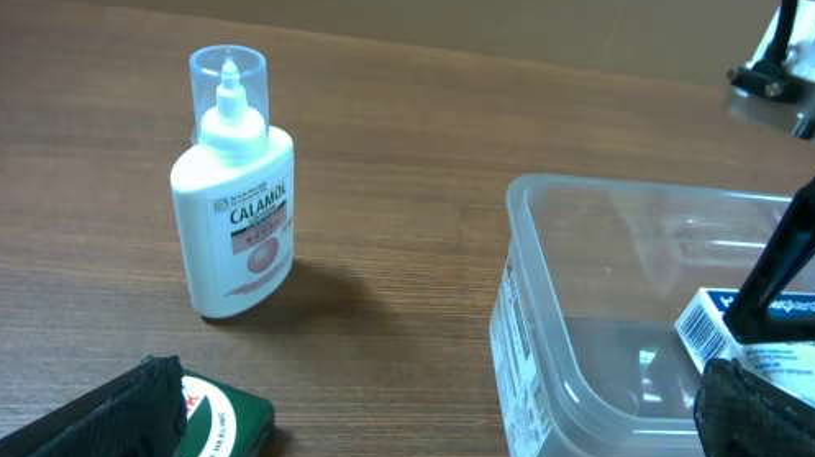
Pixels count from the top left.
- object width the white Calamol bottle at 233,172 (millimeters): 57
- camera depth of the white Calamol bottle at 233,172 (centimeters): 22.9
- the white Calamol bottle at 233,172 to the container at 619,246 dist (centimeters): 19.4
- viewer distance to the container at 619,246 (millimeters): 281
